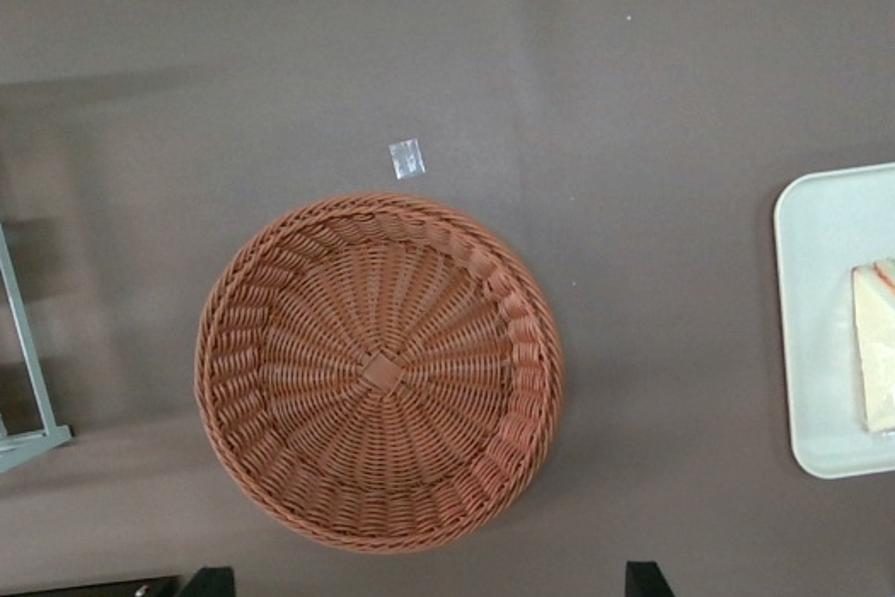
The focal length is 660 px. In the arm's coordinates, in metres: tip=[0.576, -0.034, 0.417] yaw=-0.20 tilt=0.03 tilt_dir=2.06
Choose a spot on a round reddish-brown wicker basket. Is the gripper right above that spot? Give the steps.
Round reddish-brown wicker basket: pixel (379, 372)
Going straight down, the gripper lands at: (467, 326)
Gap right in the image ≈ -0.076 m
Gap up in the image ≈ -0.040 m
Image right, in the arm's axes = (cos(yaw), sin(yaw)) = (cos(-0.20), sin(-0.20)) = (0.980, -0.199)
Image up, in the arm's axes = (-sin(yaw), cos(yaw)) = (0.199, 0.980)
Move = gap right × image right + gap up × image up = -0.076 × (0.980, -0.199) + (-0.040) × (0.199, 0.980) = (-0.082, -0.024) m
Target = tip + move = (0.576, -0.034) + (-0.082, -0.024) = (0.494, -0.058) m
Distance to move = √((-0.082)² + (-0.024)²) = 0.085 m
Lined up (within 0.02 m)? 0.085 ≥ 0.02, so no
